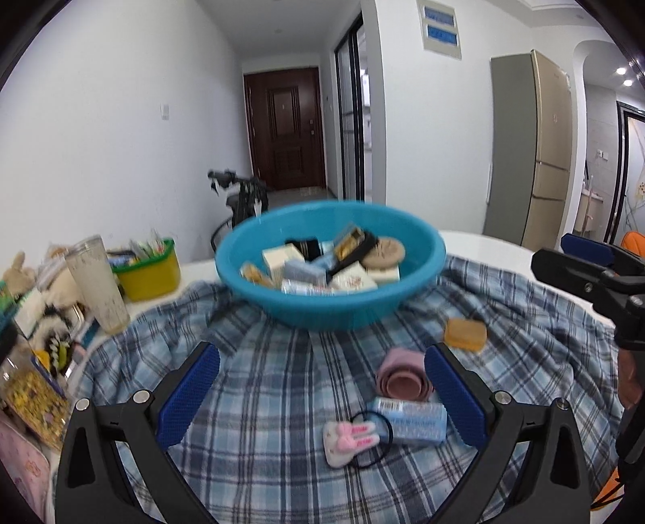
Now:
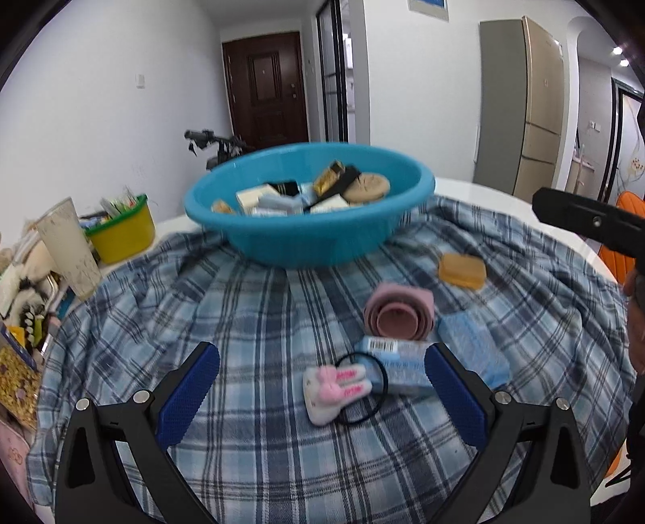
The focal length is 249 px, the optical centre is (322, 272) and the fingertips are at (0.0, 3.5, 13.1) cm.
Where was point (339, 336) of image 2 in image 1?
[354, 396]
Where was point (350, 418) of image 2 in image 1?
[360, 463]
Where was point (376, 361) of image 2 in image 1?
[384, 419]
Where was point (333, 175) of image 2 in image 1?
[353, 241]
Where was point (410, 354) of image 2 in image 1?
[413, 412]
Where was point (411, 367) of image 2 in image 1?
[413, 424]
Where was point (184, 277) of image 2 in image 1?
[213, 328]
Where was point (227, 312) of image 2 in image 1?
[256, 368]
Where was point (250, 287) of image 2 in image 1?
[277, 347]
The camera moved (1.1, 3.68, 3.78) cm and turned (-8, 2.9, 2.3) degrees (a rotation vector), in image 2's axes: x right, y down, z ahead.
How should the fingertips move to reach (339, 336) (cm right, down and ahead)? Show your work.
Same point in image 1: (354, 396)
Lens distortion: too large to triangulate
Depth ≈ 21.9 cm
Right of the camera ≈ 1.5 cm
Down from the camera ≈ 5.8 cm
From the fingertips = (right, down, depth) - fingertips = (1.5, 5.8, 21.9) - (0.0, 3.5, 13.1) = (1.5, 2.3, 8.8) cm
Would closing now pinch that exact spot? no
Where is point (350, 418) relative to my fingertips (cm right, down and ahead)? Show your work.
Same point in image 1: (360, 463)
Lens distortion: too large to triangulate
Depth ≈ 16.1 cm
Right of the camera ≈ 2.1 cm
Down from the camera ≈ 10.9 cm
From the fingertips = (right, down, depth) - fingertips = (2.1, 10.9, 16.1) - (0.0, 3.5, 13.1) = (2.1, 7.4, 3.0) cm
Would closing now pinch that exact spot? no
